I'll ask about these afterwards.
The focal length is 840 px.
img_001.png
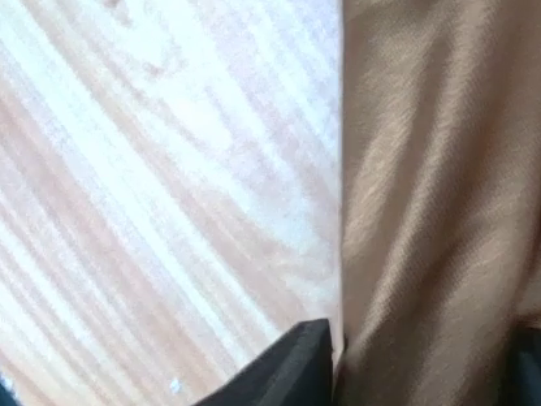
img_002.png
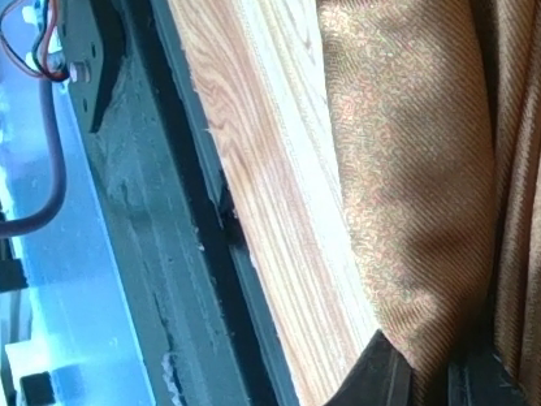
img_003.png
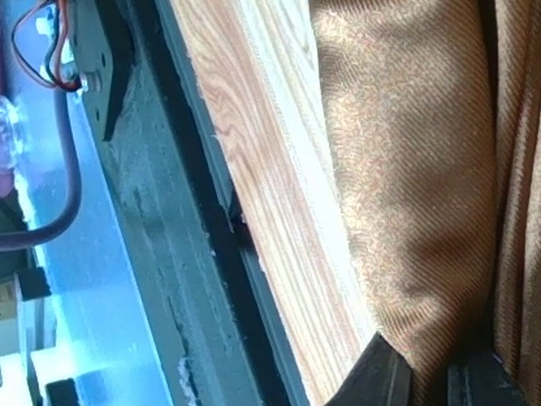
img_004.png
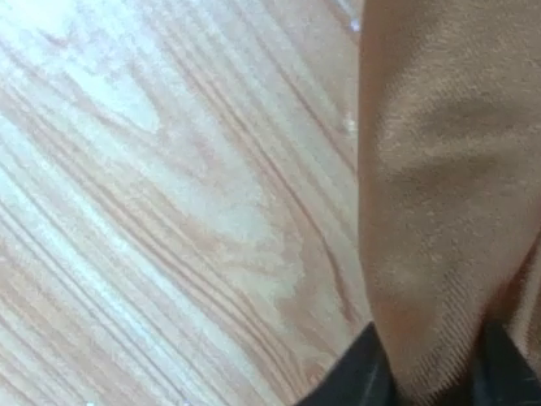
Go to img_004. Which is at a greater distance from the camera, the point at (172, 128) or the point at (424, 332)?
the point at (172, 128)
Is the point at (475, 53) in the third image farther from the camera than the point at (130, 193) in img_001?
no
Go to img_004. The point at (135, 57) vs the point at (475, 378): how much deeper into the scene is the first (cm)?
approximately 3.2 cm
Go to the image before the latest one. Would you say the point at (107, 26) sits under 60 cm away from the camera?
yes
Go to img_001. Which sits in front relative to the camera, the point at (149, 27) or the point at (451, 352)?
the point at (451, 352)
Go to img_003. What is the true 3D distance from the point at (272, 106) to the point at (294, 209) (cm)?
approximately 2.8 cm
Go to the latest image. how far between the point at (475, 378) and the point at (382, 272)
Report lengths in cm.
approximately 2.6 cm
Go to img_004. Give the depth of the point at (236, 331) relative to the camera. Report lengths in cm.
approximately 15.4 cm
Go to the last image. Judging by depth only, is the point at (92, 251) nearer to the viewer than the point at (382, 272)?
no
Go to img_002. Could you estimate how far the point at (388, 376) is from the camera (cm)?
approximately 11.3 cm
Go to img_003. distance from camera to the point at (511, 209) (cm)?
approximately 12.1 cm
